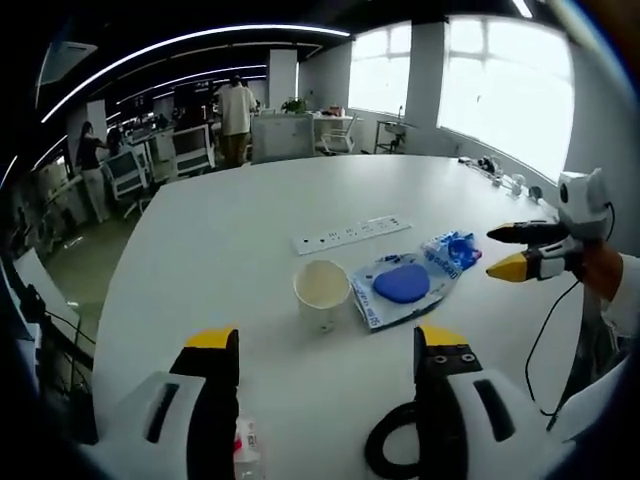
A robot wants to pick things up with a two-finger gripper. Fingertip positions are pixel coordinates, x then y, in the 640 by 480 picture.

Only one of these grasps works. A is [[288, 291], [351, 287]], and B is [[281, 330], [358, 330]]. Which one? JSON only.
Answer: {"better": "A", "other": "slips"}

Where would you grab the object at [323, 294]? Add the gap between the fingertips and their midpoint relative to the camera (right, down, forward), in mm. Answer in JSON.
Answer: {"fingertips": [[287, 294], [355, 297]], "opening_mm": 87, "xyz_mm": [-6, 74, 259]}

